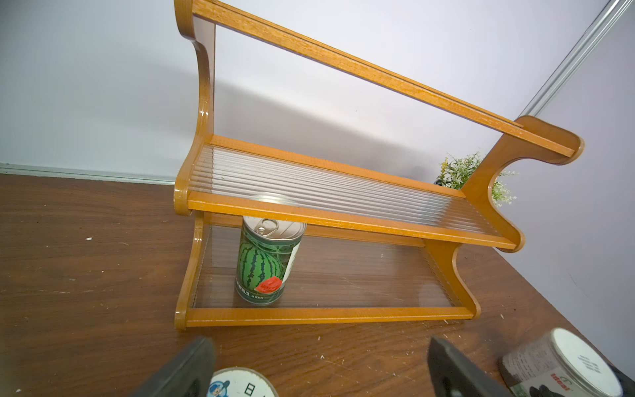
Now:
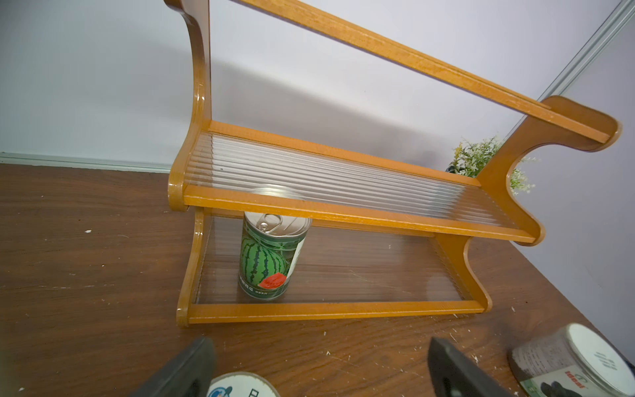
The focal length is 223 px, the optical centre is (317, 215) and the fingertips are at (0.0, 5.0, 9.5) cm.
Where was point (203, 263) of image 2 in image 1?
[201, 269]
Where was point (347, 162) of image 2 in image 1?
[340, 174]
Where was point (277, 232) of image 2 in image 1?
[274, 235]
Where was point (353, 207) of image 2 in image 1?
[345, 214]
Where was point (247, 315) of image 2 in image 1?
[244, 318]
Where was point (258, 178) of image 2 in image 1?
[255, 187]
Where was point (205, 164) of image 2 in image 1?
[206, 174]
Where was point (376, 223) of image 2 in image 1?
[366, 228]
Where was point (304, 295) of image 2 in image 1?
[298, 301]
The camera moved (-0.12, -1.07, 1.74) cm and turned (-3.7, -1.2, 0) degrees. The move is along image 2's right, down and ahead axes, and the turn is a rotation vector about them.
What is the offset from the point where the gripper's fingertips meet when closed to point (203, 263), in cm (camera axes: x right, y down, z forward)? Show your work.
Same point in image 1: (201, 269)
Lens distortion: small
Corrected for the turn = (201, 269) rotated by (3.7, 1.2, 0) degrees = (208, 253)
Disparity in y = 253 − 263 = -10 px
Pixels from centre = 253 − 215 = 38 px
Depth = (focal length × move down − pixels from centre × move ahead) ÷ disparity = (223 × (-1.07) − 38 × 1.74) ÷ (-10) = (-238.61 − 66.12) ÷ (-10) = -304.73 ÷ (-10) = 30.5 cm
Right of the camera ≈ -15.6 cm
Down from the camera ≈ 6.1 cm
Offset = (right, down, depth) − fingertips = (-15.6, 6.1, 30.5) − (0.0, 5.0, 9.5) = (-15.6, 1.1, 21.0) cm
If I closed now, would that point be between the fingertips? no
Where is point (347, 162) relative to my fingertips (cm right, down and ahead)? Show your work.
Same point in image 1: (340, 174)
Lens distortion: small
Corrected for the turn = (340, 174) rotated by (3.7, 1.2, 0) degrees = (345, 159)
Disparity in y = 159 − 162 = -3 px, too small to triangulate
Depth by eye ≈ 32.7 cm
Right of the camera ≈ 4.3 cm
Down from the camera ≈ -7.3 cm
Offset = (right, down, depth) − fingertips = (4.3, -7.3, 32.7) − (0.0, 5.0, 9.5) = (4.3, -12.3, 23.2) cm
If I closed now, would that point be between the fingertips? no
